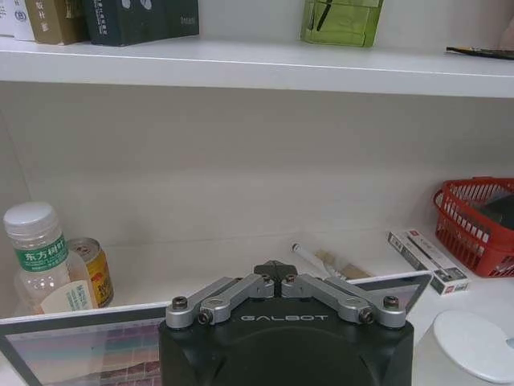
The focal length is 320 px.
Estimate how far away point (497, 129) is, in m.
0.594
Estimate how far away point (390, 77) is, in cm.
24.8
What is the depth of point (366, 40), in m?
0.424
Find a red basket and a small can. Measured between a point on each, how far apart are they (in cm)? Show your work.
Red basket: pixel (479, 241), depth ≈ 52.9 cm
Small can: pixel (88, 248), depth ≈ 42.4 cm
Offset in the image plane ≈ 60.0 cm
Depth offset = 52.9 - 42.4 = 10.5 cm
Total distance = √(offset in the image plane² + depth offset²) = √(60.0² + 10.5²) = 60.9 cm
